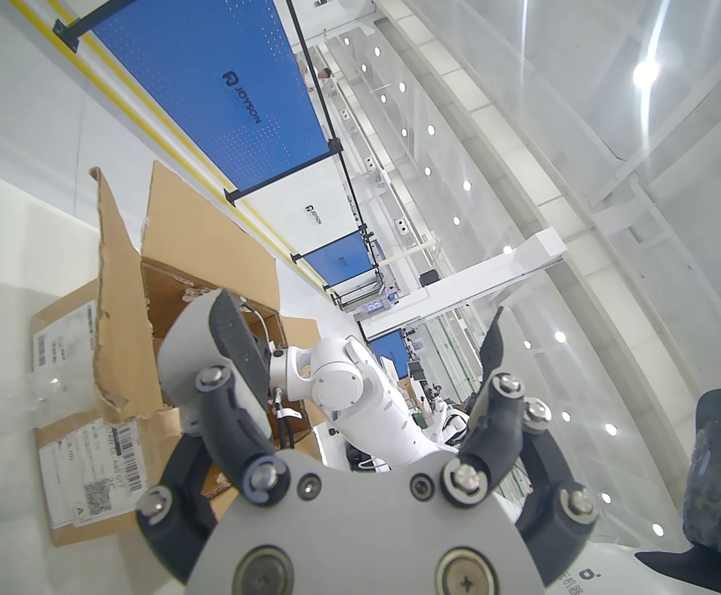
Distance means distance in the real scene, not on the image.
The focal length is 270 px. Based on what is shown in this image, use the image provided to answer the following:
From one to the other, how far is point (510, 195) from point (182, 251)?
725.5cm

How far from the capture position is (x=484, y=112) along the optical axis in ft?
19.78

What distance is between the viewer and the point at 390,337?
21.010ft

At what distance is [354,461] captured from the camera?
259.0 centimetres

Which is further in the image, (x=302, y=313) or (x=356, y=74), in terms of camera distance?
(x=356, y=74)

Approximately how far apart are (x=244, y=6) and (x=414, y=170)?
814.1 cm

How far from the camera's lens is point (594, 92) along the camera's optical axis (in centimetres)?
420.6

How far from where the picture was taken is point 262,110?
1889mm

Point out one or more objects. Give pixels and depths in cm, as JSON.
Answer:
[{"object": "blue panel", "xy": [225, 84], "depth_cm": 166.6}, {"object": "white panel", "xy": [310, 217], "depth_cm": 312.1}]

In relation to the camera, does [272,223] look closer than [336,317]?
Yes

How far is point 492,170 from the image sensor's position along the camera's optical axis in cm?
637.6

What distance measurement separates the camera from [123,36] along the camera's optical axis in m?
1.28

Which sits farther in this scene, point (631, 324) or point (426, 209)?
point (426, 209)

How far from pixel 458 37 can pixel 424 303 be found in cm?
653.0

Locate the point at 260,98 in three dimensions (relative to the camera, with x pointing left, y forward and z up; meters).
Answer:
(0.752, 1.814, 1.387)

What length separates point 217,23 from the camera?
4.502 feet

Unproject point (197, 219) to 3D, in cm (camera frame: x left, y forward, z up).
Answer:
(22.7, 35.1, 10.4)

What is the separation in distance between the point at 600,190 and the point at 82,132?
685.7cm
